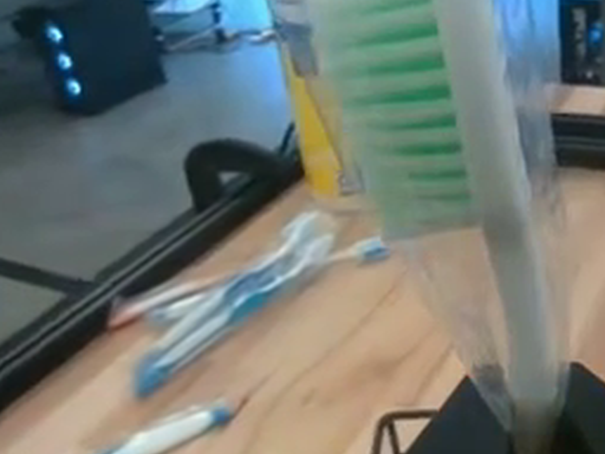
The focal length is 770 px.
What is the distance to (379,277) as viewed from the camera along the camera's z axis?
1.831 feet

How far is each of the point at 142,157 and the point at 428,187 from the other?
319.6cm

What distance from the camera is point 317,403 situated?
454 mm

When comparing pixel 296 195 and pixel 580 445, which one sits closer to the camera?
pixel 580 445

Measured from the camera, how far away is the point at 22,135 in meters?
3.672

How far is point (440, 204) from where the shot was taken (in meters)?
0.081

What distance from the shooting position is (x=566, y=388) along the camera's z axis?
0.284 feet

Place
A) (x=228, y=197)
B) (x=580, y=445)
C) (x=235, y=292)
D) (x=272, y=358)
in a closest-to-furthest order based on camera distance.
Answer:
(x=580, y=445), (x=272, y=358), (x=235, y=292), (x=228, y=197)

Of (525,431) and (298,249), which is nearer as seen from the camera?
(525,431)

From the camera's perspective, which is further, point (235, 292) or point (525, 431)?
point (235, 292)

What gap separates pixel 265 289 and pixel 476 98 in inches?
18.90

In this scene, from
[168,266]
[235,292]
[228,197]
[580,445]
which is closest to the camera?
[580,445]

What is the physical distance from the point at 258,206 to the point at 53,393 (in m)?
0.240

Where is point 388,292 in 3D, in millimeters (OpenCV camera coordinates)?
(62, 46, 540)

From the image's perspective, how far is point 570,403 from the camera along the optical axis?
84mm

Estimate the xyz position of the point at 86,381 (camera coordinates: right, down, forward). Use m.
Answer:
(-0.135, 0.100, 0.525)

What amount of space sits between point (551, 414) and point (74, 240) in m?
2.717

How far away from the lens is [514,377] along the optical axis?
83 mm

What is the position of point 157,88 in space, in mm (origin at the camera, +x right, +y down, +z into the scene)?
(-674, -662, 3947)

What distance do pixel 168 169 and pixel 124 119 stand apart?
2.246 feet

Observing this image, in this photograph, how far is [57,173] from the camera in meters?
3.219

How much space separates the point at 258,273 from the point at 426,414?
18.4 centimetres

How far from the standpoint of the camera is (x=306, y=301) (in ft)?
1.805
